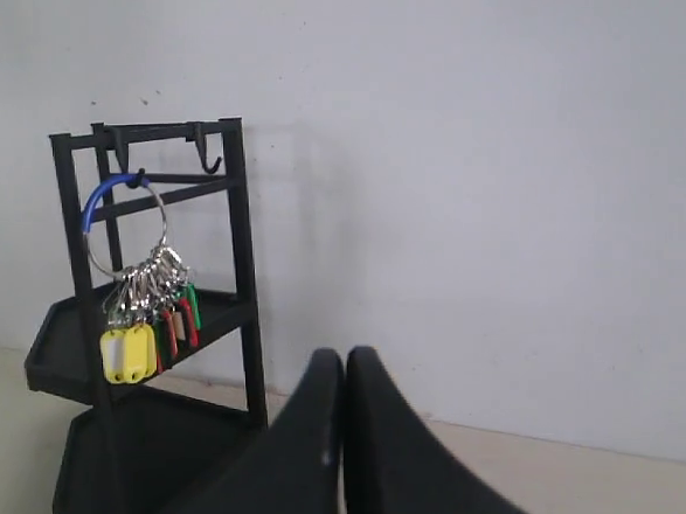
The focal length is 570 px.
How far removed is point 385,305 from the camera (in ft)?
2.372

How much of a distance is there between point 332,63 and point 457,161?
0.184 m

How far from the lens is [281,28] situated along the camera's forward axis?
670 mm

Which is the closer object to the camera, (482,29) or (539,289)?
(482,29)

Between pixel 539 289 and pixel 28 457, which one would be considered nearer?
pixel 539 289

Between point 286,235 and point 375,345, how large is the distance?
183 millimetres

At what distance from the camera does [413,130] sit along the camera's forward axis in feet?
2.106

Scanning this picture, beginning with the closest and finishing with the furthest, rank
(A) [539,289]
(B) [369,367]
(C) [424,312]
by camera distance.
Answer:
1. (B) [369,367]
2. (A) [539,289]
3. (C) [424,312]

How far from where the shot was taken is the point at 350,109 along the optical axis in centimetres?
66.5

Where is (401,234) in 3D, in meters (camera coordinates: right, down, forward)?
(0.070, -0.027, 0.686)

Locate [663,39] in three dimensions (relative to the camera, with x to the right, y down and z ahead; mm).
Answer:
(293, -200, 523)

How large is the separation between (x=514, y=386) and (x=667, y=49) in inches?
15.35

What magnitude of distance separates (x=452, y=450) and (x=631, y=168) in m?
0.369

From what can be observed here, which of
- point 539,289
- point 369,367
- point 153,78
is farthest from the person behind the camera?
point 153,78

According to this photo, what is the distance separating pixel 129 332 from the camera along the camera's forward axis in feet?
1.644

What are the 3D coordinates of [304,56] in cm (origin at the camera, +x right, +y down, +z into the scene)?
(-4.5, -23.5, 66.9)

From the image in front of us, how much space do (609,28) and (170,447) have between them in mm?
654

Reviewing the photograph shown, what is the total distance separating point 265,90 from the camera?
703 mm

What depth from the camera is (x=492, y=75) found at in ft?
1.939

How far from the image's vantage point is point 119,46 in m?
0.773

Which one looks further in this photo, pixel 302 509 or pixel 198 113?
pixel 198 113

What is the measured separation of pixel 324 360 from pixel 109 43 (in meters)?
0.801

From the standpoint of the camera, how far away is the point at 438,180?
0.647 m
